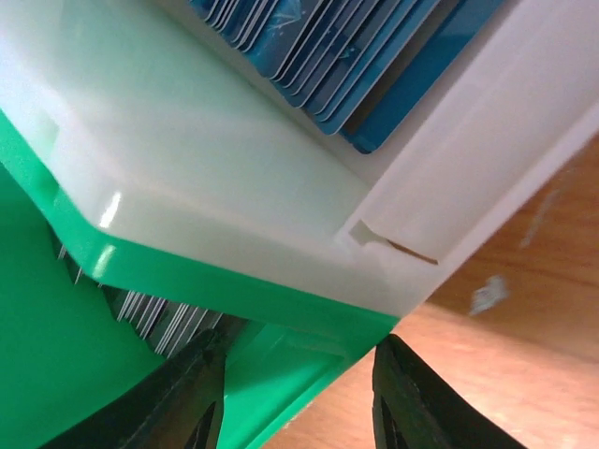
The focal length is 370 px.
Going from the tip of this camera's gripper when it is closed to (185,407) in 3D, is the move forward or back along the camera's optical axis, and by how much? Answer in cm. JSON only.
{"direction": "back", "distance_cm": 3.1}

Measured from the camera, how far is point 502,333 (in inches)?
3.88

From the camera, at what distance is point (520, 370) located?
9.8 centimetres

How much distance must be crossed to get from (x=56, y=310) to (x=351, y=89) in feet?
0.474

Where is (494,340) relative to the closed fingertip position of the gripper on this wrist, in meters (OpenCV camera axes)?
(0.052, 0.000, 0.004)

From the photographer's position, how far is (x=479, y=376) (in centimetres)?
10.3

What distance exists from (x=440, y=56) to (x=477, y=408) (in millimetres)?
100

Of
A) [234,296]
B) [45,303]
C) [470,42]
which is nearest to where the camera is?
[234,296]

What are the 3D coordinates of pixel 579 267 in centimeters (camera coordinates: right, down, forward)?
(6.8, 1.1, 8.8)

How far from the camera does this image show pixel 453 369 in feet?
0.350

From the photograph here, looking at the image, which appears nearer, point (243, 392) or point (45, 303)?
point (243, 392)

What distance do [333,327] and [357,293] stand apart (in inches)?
0.43

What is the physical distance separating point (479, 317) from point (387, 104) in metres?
0.066

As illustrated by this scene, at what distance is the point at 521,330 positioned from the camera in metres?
0.096

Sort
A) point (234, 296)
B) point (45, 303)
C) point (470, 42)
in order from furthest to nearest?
1. point (45, 303)
2. point (470, 42)
3. point (234, 296)

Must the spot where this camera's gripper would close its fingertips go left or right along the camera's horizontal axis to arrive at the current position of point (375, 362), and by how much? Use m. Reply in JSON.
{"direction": "right", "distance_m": 0.018}

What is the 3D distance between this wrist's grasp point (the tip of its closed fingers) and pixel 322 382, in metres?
0.014

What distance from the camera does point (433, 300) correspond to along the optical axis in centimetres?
10.6

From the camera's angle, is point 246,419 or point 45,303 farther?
point 45,303

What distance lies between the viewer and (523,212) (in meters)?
0.092

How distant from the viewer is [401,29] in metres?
0.098

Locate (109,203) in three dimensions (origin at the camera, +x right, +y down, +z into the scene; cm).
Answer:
(-2.7, -0.3, 5.1)

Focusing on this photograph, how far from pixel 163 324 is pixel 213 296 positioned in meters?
0.085

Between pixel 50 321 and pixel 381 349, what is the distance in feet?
0.443

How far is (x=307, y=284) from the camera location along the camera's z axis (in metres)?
0.078

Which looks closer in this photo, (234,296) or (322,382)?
(234,296)

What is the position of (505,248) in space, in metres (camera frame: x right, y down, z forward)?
(0.054, 0.007, 0.095)
